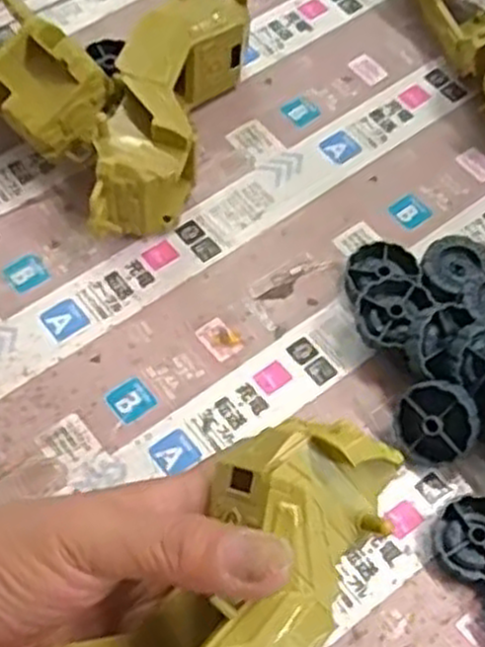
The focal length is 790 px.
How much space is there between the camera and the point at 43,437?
381mm

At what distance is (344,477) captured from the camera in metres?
0.263

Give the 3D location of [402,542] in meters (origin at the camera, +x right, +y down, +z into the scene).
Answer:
(0.074, 0.101, 0.351)

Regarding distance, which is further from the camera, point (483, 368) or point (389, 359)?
point (389, 359)

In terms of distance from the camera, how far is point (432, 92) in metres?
0.506

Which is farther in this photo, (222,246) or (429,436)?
(222,246)

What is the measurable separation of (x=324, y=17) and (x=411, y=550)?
356 mm

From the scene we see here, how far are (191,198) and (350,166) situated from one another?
9.5 cm

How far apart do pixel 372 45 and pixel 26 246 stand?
25.6cm

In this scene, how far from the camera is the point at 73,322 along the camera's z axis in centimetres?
41.8

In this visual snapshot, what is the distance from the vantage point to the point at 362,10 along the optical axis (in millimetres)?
544

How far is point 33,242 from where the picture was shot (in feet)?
1.451

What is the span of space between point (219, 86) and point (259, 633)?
35.1 cm

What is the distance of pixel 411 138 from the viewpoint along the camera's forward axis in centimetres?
48.4

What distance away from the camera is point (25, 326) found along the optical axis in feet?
1.367

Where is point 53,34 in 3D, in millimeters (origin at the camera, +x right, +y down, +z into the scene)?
(-96, -146, 430)

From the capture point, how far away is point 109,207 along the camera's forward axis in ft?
1.383

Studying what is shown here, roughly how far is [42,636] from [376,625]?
15.0 centimetres

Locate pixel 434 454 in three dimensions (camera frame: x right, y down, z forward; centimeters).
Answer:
(9.0, 6.1, 36.1)

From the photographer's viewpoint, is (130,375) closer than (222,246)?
Yes

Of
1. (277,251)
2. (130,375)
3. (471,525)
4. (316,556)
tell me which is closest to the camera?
(316,556)

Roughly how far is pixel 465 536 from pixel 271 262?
0.591 ft

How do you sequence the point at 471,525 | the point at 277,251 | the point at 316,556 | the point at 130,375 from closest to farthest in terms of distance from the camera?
1. the point at 316,556
2. the point at 471,525
3. the point at 130,375
4. the point at 277,251
